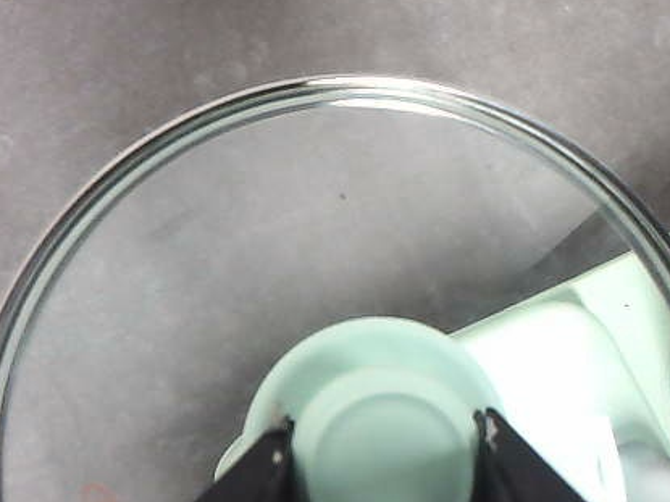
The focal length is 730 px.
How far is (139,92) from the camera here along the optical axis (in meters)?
0.375

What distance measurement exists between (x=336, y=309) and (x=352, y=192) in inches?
2.33

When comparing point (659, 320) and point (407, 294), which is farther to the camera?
point (407, 294)

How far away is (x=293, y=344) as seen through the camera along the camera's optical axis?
35.7 centimetres

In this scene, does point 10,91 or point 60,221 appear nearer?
point 60,221

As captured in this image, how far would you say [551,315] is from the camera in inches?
10.70

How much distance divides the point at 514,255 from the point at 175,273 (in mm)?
168

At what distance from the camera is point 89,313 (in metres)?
0.358

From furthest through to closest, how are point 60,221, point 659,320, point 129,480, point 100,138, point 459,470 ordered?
point 100,138, point 129,480, point 659,320, point 60,221, point 459,470

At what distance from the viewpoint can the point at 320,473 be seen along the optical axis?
0.103m

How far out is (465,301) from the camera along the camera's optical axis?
36.2cm

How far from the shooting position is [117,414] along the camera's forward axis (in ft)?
1.152

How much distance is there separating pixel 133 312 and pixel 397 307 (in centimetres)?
12.7

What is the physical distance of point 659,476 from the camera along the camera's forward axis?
235 millimetres

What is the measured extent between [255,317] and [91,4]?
178 mm

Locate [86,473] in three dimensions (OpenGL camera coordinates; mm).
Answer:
(-114, -103, -347)

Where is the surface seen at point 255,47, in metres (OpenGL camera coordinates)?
(-0.040, 0.104, -0.380)

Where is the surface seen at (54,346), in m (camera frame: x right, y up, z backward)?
(-0.131, -0.045, -0.355)

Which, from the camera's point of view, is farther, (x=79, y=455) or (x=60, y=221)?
(x=79, y=455)

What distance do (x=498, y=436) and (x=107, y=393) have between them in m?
0.281

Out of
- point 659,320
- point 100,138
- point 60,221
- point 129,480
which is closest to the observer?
point 60,221

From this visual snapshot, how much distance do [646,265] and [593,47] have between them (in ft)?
0.851

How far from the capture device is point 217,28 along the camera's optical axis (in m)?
0.381
